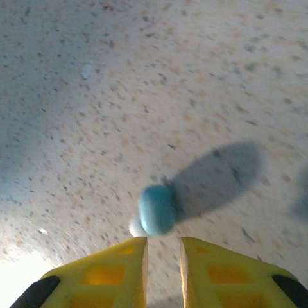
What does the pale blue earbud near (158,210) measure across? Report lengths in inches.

0.6

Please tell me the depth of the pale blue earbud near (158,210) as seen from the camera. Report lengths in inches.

4.1

